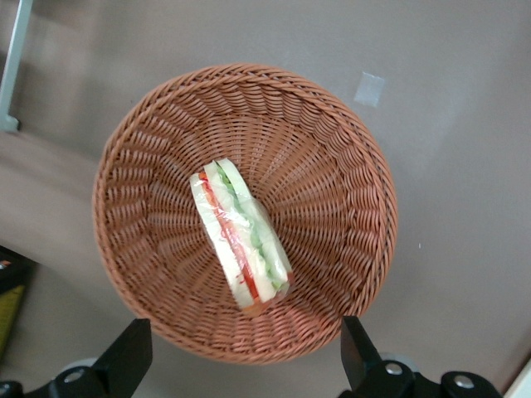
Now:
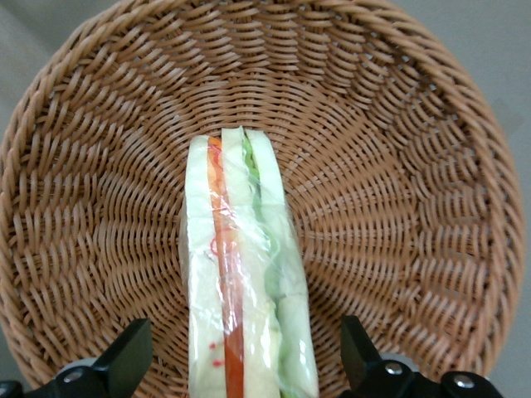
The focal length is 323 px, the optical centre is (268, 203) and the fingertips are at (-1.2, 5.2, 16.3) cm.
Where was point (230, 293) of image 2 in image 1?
[237, 252]
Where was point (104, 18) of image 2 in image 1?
[148, 99]
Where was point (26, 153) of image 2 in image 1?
[109, 179]
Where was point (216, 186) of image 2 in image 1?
[213, 202]
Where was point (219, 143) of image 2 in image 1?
[205, 176]
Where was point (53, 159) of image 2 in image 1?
[124, 180]
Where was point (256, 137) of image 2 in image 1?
[225, 164]
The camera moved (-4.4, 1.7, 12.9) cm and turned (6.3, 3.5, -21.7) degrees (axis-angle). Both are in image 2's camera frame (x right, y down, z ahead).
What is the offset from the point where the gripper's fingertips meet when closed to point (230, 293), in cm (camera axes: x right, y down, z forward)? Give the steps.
Same point in image 1: (237, 252)
Lens distortion: small
Corrected for the turn = (237, 252) rotated by (-6.3, -3.5, 21.7) degrees = (193, 270)
Disparity in x = 193 - 230 = -37 px
Pixels from centre = 193 - 268 = -75 px
Depth = (focal length * move right - pixels from centre * move ahead) / disparity = (323 * (-4.4) - (-75) * 12.9) / (-37) = (-1421.2 - (-967.5)) / (-37) = -453.7 / (-37) = 12.3 cm
Right of the camera = (x - centre x) * depth / focal length = (230 - 268) * 12.3 / 323 = -1.4 cm
Down from the camera = (y - centre y) * depth / focal length = (293 - 203) * 12.3 / 323 = 3.4 cm
From the fingertips = (right, down, depth) - fingertips = (-1.4, 3.4, 12.3) - (-1.2, 5.2, 16.3) = (-0.2, -1.8, -4.0) cm
Would the fingertips close on that exact spot? no
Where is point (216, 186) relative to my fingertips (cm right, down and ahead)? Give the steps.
Same point in image 1: (213, 202)
Lens distortion: small
Corrected for the turn = (213, 202) rotated by (-6.3, -3.5, 21.7) degrees = (190, 213)
Disparity in y = 213 - 186 = 27 px
Pixels from centre = 213 - 203 = 10 px
Depth = (focal length * move down - pixels from centre * move ahead) / disparity = (323 * 1.7 - 10 * 12.9) / 27 = (549.1 - 129) / 27 = 420.1 / 27 = 15.6 cm
Right of the camera = (x - centre x) * depth / focal length = (216 - 268) * 15.6 / 323 = -2.5 cm
Down from the camera = (y - centre y) * depth / focal length = (186 - 203) * 15.6 / 323 = -0.8 cm
From the fingertips = (right, down, depth) - fingertips = (-2.5, -0.8, 15.6) - (-1.2, 5.2, 16.3) = (-1.3, -6.0, -0.7) cm
Would the fingertips close on that exact spot? no
